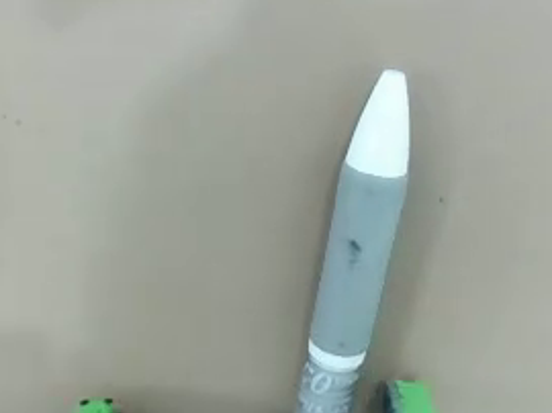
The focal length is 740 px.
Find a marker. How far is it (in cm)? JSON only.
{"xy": [373, 178], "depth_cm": 11.9}
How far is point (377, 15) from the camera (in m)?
0.115
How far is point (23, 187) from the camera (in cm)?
13.1
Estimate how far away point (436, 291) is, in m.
0.138
